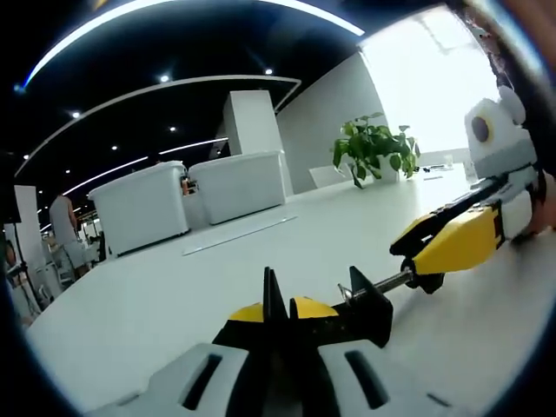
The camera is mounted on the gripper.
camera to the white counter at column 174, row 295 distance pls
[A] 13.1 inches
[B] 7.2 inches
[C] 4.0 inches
[B]
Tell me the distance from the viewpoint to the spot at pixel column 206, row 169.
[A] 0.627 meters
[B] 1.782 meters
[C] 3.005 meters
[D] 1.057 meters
[A]
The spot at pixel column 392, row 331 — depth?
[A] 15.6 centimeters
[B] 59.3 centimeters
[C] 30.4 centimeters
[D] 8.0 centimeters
[D]
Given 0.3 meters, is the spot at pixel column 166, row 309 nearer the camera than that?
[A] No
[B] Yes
[B]
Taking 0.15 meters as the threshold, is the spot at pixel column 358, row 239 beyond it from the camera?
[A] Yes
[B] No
[A]
